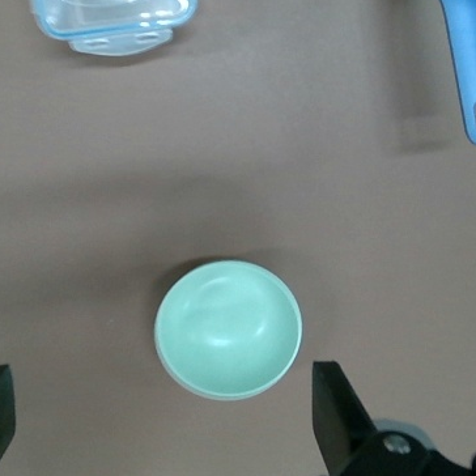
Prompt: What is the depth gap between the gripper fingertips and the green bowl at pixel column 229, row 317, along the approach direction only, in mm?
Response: 338 millimetres

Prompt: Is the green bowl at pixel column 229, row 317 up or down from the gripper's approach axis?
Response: down

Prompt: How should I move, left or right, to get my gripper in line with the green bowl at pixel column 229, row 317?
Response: right

